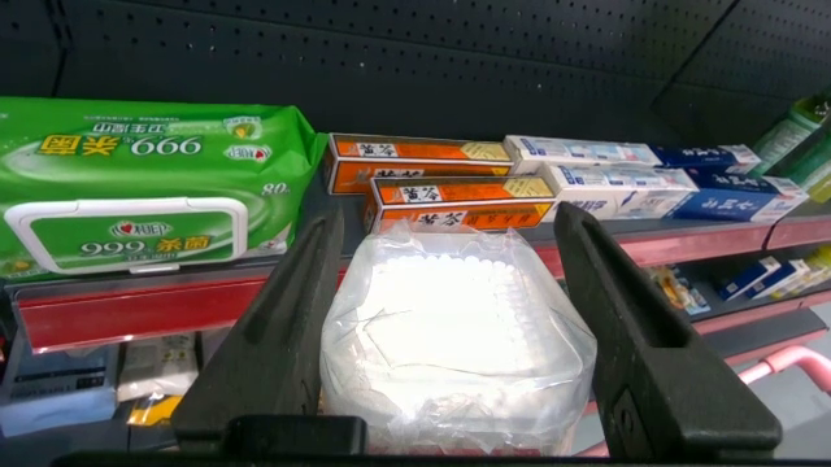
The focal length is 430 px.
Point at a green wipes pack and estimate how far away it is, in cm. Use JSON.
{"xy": [151, 186], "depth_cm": 23.5}
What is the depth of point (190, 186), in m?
0.242
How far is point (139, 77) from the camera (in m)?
0.438
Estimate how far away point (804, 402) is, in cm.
156.4
